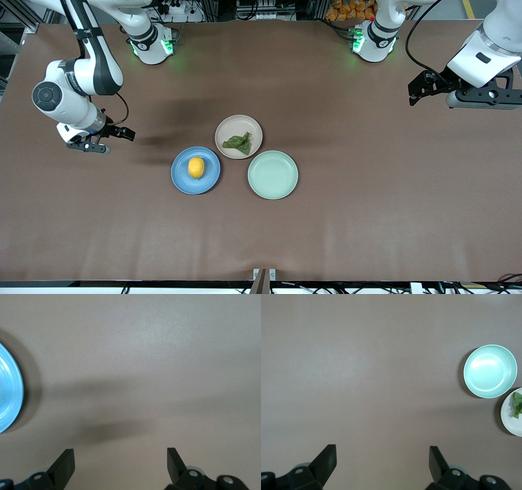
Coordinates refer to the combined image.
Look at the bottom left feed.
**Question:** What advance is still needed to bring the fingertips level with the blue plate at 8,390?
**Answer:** The blue plate at 8,390: 11.8 cm.

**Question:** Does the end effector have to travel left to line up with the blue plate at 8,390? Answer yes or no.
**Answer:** Yes

